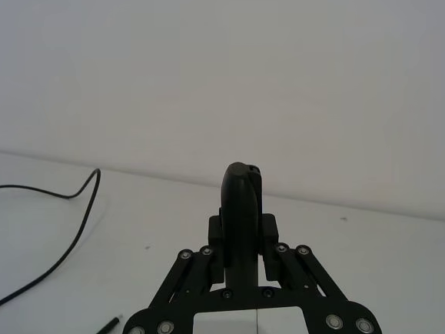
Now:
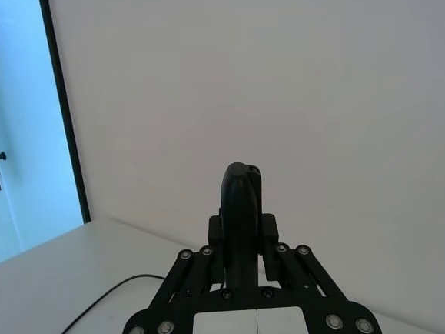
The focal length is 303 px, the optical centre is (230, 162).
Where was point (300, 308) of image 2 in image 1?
on the gripper
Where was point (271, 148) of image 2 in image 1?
[158, 23]
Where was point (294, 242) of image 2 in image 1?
[191, 135]
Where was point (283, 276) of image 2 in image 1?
on the gripper
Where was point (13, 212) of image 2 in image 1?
out of view
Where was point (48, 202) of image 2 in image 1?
out of view
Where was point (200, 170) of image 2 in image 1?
[77, 63]
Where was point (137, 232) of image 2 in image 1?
[5, 153]
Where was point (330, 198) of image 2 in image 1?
[225, 79]
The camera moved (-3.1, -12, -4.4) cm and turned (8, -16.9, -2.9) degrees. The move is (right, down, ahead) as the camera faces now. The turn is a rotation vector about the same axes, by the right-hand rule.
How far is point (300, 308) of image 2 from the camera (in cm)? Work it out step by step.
In image 1: it moves with the camera, so can't triangulate
Depth by eye: about 10.4 cm
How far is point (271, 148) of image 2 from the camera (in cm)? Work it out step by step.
In image 1: (158, 23)
Lens distortion: small
Corrected for the turn = (158, 23) rotated by (-8, 16.9, 2.9) degrees = (256, 73)
Disparity in y = 73 - 148 = -75 px
Pixels from centre = 73 - 162 = -89 px
Depth = (focal length * move down - pixels from centre * move ahead) / disparity = (303 * (-12) - (-89) * (-4.4)) / (-75) = (-3636 - 391.6) / (-75) = -4027.6 / (-75) = 53.7 cm
